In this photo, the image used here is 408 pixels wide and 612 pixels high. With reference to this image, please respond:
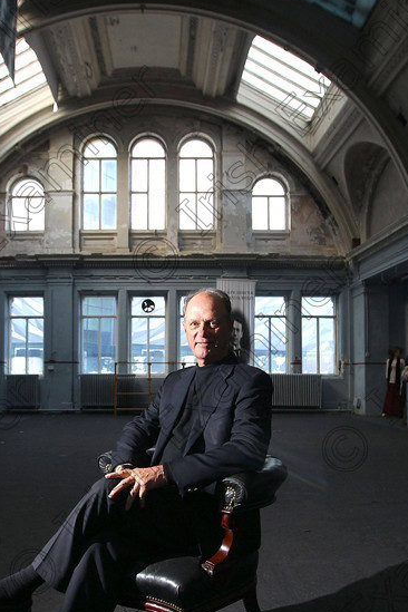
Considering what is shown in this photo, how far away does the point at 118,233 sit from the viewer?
1848 cm

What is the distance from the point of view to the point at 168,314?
18316mm

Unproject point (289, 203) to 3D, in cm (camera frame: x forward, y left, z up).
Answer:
(1914, -279, 336)

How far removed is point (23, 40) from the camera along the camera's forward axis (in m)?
14.3

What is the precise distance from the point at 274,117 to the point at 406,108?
19.4 feet

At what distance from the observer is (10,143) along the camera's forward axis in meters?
17.9

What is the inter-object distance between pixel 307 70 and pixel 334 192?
3.94 meters

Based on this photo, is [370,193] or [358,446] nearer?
[358,446]

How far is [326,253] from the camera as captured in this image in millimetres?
18940

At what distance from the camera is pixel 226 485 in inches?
83.5

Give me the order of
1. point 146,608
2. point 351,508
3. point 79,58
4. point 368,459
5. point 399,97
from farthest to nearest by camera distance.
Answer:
point 79,58 → point 399,97 → point 368,459 → point 351,508 → point 146,608

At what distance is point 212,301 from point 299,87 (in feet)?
51.7

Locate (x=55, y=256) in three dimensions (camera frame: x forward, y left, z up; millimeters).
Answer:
(17741, 4768, 1546)

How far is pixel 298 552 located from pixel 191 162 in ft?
54.5

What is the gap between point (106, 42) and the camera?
16.2 metres

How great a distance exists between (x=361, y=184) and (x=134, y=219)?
23.7 ft

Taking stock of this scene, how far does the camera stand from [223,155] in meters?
19.1

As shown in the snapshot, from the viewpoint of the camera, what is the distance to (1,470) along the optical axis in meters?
7.07

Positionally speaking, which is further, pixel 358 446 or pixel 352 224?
pixel 352 224

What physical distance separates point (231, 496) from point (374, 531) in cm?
292

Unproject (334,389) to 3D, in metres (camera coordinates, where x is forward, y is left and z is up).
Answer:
(18.34, -4.24, -2.75)

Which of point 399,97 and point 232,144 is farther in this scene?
point 232,144

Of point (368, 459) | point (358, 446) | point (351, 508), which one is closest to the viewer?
point (351, 508)
